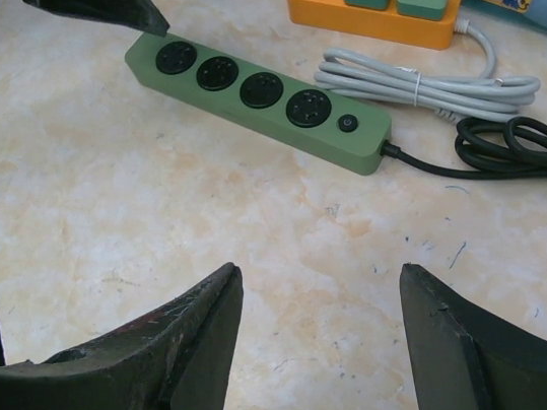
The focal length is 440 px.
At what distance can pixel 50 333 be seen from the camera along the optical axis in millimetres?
349

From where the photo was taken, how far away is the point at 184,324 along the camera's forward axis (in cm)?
9.5

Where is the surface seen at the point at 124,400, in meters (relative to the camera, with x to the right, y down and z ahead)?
(-0.021, 0.028, 0.066)

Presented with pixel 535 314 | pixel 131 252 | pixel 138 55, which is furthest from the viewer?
pixel 138 55

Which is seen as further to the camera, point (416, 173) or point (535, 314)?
point (416, 173)

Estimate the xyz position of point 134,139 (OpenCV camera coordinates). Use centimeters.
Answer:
(-12.1, -5.8, 41.1)

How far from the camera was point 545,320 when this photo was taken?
0.277 m

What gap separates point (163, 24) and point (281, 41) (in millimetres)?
133

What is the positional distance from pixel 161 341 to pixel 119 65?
0.421 m

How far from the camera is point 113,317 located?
0.345 m

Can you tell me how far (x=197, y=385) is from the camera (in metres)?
0.100

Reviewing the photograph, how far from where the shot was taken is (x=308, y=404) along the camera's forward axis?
28.9cm

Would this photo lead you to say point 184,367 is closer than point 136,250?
Yes

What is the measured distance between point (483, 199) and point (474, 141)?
1.89 inches

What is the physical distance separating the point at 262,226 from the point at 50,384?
0.300 metres

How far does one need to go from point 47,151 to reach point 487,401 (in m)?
0.436

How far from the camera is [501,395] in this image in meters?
0.061

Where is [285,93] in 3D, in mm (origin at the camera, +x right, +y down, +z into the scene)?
(11, -91, 363)

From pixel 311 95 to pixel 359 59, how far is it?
0.048 m

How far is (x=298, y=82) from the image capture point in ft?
1.197

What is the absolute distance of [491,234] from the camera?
30.8cm

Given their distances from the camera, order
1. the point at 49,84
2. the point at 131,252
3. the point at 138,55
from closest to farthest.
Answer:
1. the point at 131,252
2. the point at 138,55
3. the point at 49,84
